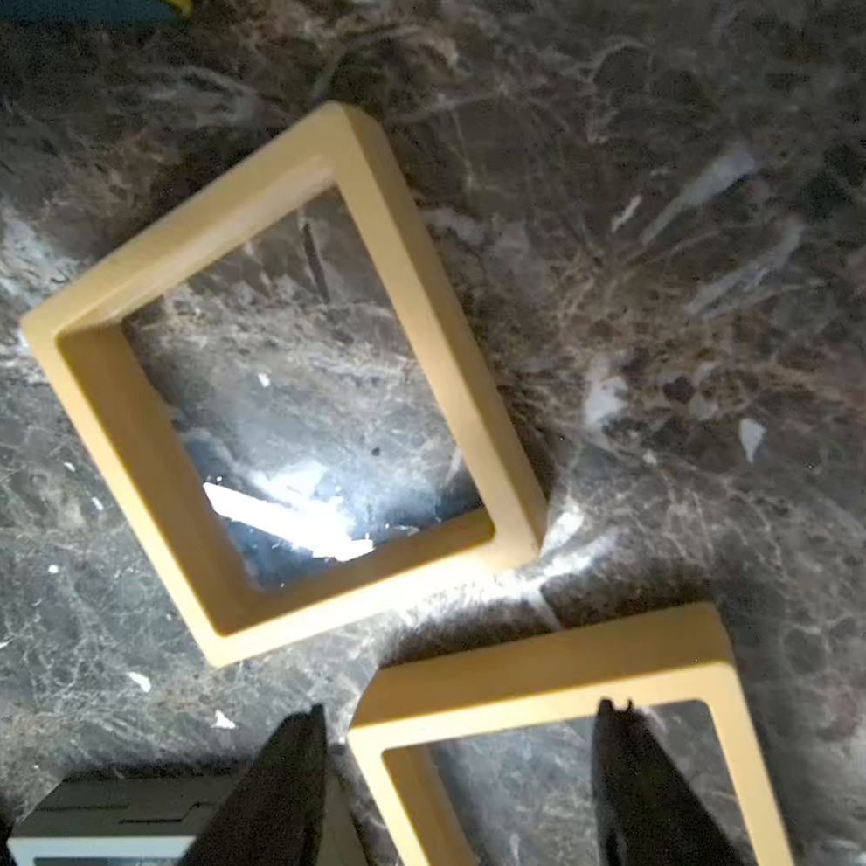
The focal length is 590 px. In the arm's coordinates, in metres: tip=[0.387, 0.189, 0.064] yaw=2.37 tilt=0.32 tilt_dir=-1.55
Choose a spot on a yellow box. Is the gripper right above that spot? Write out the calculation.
Yellow box: at (335, 149)
Where the gripper would land: (502, 572)
Gap right in the picture ~ -0.029 m
Gap up in the picture ~ 0.087 m
Picture right, in the arm's axes = (cos(yaw), sin(yaw)) = (cos(2.37), sin(2.37)) = (-0.717, 0.697)
Picture up, in the arm's axes = (-sin(yaw), cos(yaw)) = (-0.697, -0.717)
Move = gap right * picture right + gap up * picture up = -0.029 * (-0.717, 0.697) + 0.087 * (-0.697, -0.717) = (-0.040, -0.083) m
Target = tip + move = (0.387, 0.189) + (-0.040, -0.083) = (0.347, 0.106) m
Length of the move = sqrt((-0.040)**2 + (-0.083)**2) = 0.092 m
Lined up (within 0.02 m)? 0.092 >= 0.02, so no
